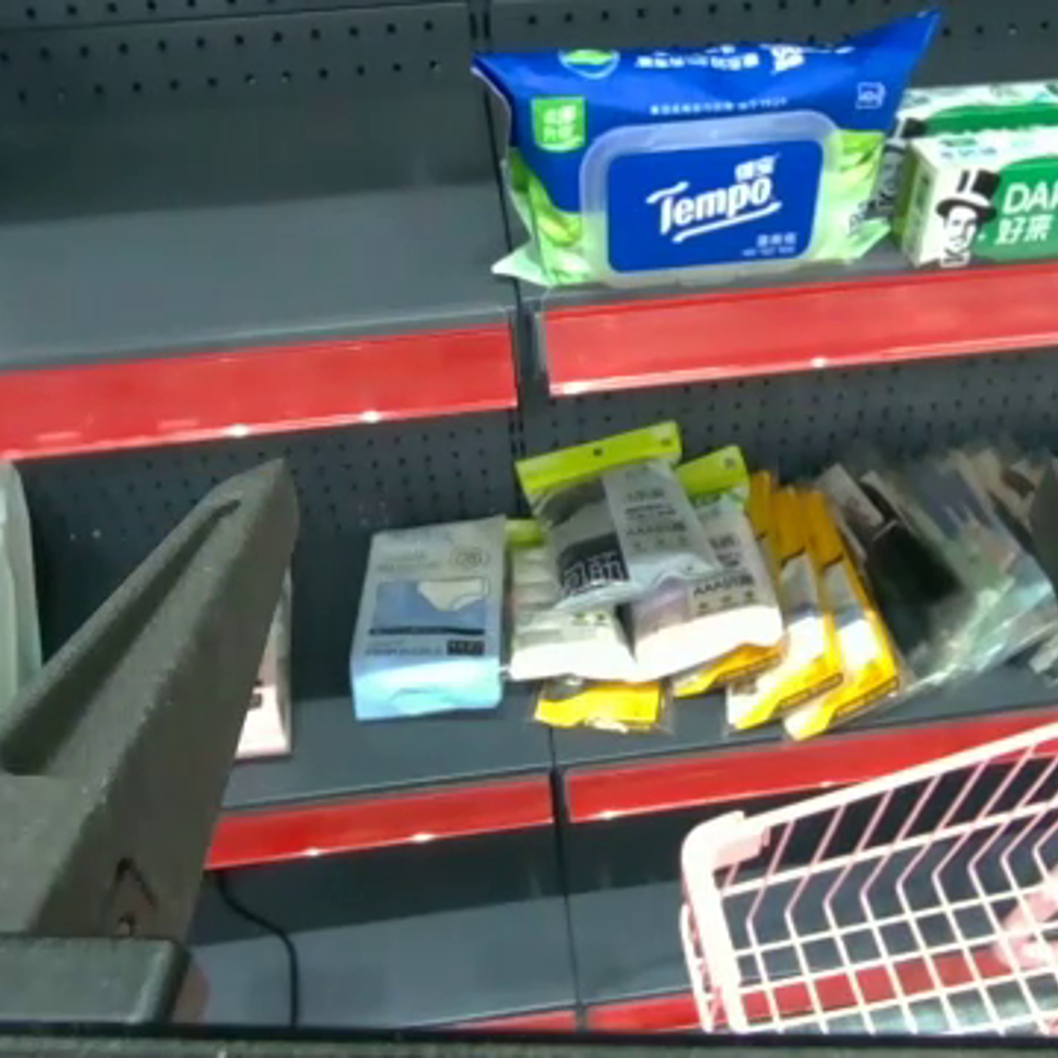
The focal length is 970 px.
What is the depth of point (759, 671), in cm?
75.8
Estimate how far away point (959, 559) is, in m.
0.81
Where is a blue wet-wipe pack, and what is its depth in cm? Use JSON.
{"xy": [695, 151], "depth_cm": 40.8}
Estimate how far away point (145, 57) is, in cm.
63.0
